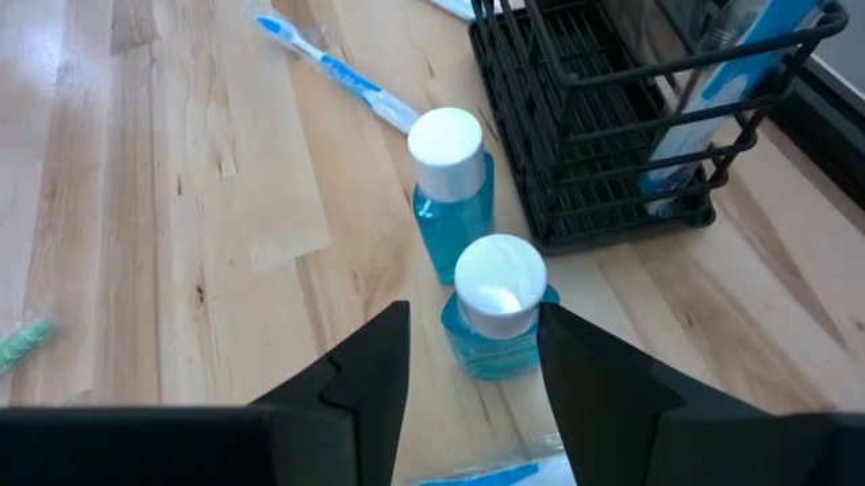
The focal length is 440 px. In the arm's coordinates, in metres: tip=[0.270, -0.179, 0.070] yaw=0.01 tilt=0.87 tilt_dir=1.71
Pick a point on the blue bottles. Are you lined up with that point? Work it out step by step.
Blue bottles: pixel (475, 269)
Where the gripper would land if lowered vertically: (475, 318)
Offset right in the picture ≈ 0.000 m
Offset up in the picture ≈ 0.010 m
Picture right, in the arm's axes = (cos(yaw), sin(yaw)) = (cos(0.01), sin(0.01)) = (1.000, 0.010)
Picture up, in the arm's axes = (-sin(yaw), cos(yaw)) = (-0.010, 1.000)
Move = offset right · picture right + offset up · picture up = 0.000 · (1.000, 0.010) + 0.010 · (-0.010, 1.000) = (0.000, 0.010) m
Target = tip + move = (0.270, -0.179) + (0.000, 0.010) = (0.270, -0.169) m
Length of the move = √(0.000² + 0.010²) = 0.010 m
Lined up (within 0.02 m)? 0.010 < 0.02, so yes
